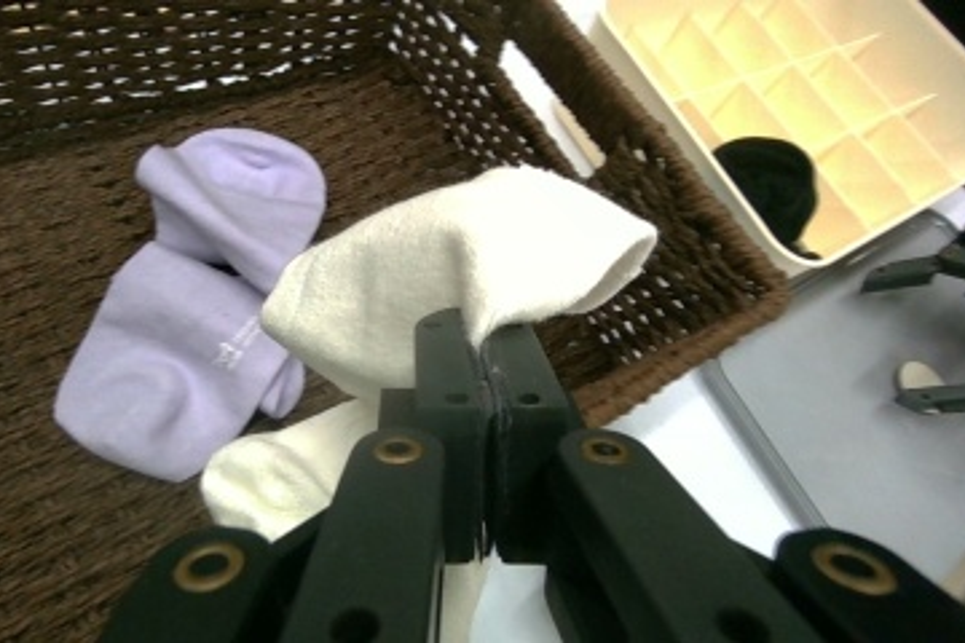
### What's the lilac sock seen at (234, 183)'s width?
~0.081 meters.

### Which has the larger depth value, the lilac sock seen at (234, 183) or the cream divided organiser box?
The cream divided organiser box.

